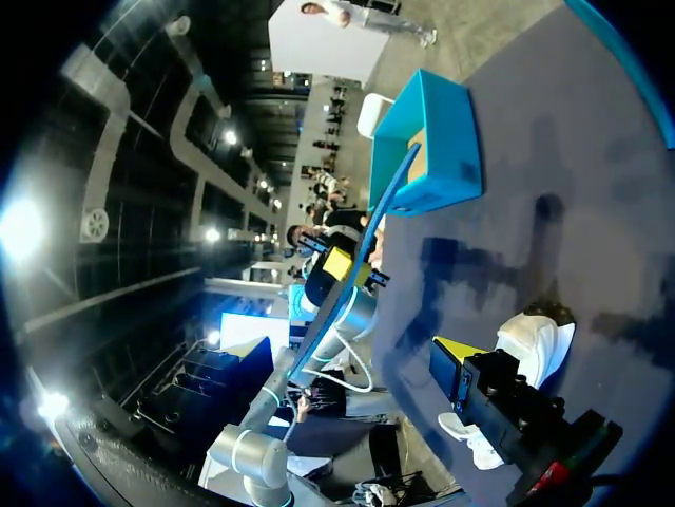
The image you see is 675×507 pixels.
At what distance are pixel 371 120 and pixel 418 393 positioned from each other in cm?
190.4

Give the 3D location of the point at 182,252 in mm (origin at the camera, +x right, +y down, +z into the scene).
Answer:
(-5077, -205, 5256)

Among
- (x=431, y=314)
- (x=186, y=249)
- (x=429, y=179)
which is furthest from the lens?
(x=186, y=249)

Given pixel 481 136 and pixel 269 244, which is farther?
pixel 269 244

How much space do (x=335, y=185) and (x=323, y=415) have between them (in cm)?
539.7

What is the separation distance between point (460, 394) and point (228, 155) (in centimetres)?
841.8

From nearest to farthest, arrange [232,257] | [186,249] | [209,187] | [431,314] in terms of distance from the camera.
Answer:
[431,314]
[186,249]
[209,187]
[232,257]

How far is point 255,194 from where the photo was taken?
24.507ft

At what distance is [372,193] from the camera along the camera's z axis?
0.706m

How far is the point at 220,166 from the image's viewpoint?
6.058 metres

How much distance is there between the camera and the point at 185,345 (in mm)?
5303

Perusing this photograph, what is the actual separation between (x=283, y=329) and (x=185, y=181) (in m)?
5.921

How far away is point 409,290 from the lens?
0.689 meters

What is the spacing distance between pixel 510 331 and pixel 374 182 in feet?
2.046

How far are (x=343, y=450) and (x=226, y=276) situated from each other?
694.0 centimetres

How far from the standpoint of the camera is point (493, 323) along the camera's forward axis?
33.7 cm

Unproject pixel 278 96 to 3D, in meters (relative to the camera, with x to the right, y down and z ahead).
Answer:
(-2.521, -5.614, 5.833)

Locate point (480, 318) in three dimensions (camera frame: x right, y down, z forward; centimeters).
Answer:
(25.1, 11.5, 37.3)

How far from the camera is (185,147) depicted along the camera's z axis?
4334 mm

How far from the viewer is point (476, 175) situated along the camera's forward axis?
1.241 feet

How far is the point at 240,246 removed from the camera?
7265mm

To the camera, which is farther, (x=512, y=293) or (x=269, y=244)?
(x=269, y=244)

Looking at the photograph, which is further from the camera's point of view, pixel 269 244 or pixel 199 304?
pixel 269 244
